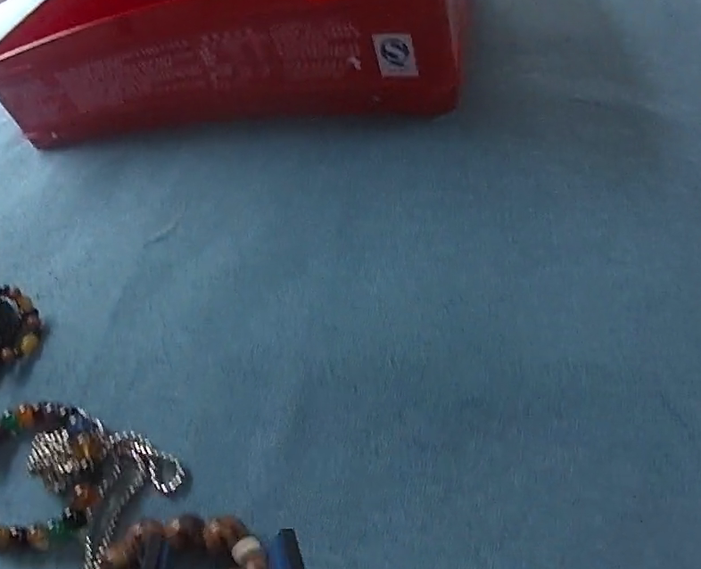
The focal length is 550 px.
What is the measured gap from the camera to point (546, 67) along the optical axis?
9.43 inches

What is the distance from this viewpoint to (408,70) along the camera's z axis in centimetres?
21.0

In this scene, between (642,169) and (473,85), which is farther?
(473,85)

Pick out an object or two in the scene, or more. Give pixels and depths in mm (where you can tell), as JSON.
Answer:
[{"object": "multicoloured bead bracelet", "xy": [5, 503]}, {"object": "red box", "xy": [264, 49], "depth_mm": 213}, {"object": "blue-covered bench", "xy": [530, 333], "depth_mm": 154}, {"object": "silver chain", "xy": [121, 469]}]

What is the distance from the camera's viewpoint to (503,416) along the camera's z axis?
14.0 centimetres

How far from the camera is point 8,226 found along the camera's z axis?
23.9cm

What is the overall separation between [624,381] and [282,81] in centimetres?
17.4

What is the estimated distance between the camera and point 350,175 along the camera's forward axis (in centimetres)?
20.8

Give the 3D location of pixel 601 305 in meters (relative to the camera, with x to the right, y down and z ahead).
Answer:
(0.078, 0.002, 0.157)

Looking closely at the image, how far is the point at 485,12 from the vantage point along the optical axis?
282 millimetres

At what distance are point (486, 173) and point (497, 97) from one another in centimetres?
5.3

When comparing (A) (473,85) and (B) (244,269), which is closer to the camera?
(B) (244,269)

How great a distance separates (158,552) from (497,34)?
0.920 feet

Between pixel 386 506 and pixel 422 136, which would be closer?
pixel 386 506

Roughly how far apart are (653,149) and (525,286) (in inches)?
3.89

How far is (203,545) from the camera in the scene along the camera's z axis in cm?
12.5

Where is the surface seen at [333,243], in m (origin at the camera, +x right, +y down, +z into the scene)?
(-0.006, -0.014, 0.187)

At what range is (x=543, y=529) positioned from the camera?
120 mm
